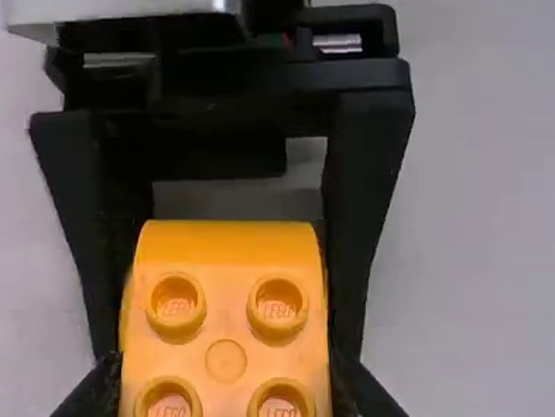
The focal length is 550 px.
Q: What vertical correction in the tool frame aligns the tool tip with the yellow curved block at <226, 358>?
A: 0.011 m up.
